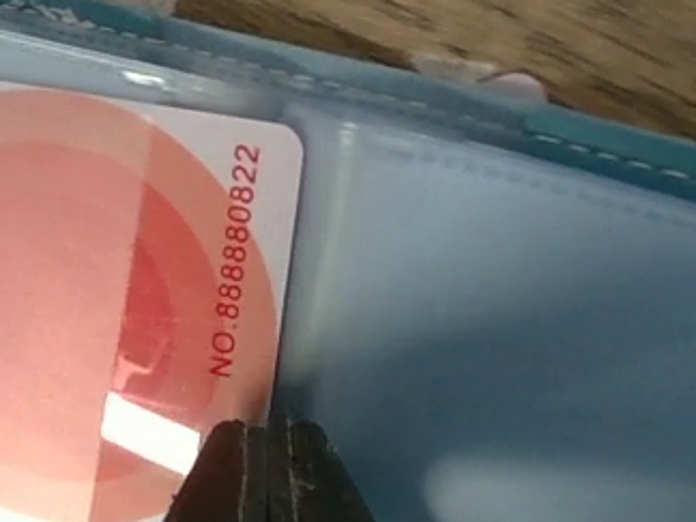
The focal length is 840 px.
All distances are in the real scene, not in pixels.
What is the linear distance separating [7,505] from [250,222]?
49 mm

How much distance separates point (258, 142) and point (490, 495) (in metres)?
0.043

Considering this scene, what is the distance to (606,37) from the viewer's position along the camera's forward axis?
0.282 ft

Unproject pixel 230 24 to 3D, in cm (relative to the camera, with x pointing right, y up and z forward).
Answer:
(-1.4, 2.8, 9.7)

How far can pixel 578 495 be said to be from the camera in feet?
0.284

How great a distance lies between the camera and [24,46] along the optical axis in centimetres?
9.0

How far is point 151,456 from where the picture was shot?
3.86 inches

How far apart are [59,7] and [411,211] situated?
0.169 feet

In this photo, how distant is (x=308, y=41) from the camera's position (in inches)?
3.74

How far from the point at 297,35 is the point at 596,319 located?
4.4cm

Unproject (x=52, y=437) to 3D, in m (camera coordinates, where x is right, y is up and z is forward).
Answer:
(-0.035, -0.021, 0.100)

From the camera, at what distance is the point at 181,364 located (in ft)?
0.309

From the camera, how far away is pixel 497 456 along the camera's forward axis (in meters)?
0.088

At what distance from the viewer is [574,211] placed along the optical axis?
3.22 inches

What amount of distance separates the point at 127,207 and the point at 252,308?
0.018 meters

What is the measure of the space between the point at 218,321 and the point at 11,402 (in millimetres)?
30

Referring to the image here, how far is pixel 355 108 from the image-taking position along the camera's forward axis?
0.087m

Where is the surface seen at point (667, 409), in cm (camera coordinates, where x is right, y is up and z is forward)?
(2.9, -1.3, 8.3)
